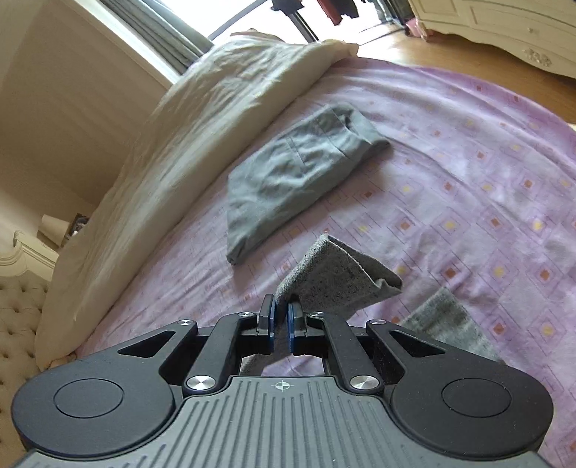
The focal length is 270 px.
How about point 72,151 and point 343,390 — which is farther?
point 72,151

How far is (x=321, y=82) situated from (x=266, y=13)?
6.802 ft

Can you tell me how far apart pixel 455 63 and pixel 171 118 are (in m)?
1.553

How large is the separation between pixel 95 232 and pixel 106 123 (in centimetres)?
121.3

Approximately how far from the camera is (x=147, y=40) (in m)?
1.613

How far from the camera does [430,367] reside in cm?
5.9

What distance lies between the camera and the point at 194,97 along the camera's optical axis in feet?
3.130

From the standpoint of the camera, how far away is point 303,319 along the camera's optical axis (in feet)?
0.343

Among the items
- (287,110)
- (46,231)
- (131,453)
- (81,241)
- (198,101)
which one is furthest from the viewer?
(46,231)

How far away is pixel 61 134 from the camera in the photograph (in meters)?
1.677

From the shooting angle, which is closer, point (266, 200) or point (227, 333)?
point (227, 333)

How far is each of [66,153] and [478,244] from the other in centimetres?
280.7

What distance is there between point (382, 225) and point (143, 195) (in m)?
0.842

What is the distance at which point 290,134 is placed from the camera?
0.542 meters

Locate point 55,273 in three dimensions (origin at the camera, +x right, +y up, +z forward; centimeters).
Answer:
(-129.9, -21.4, 113.9)

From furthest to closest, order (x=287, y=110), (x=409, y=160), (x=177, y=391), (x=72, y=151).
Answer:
(x=72, y=151), (x=287, y=110), (x=409, y=160), (x=177, y=391)

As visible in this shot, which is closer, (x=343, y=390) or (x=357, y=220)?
(x=343, y=390)

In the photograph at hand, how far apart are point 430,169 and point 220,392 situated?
0.382 metres

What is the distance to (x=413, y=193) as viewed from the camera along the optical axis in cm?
34.2

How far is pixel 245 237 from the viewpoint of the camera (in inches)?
18.42

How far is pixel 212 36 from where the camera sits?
199.3cm

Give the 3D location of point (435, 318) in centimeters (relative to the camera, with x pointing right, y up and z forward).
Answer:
(15.5, -8.7, 25.0)

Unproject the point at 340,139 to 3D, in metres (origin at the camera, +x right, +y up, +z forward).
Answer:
(0.086, 0.154, 0.431)
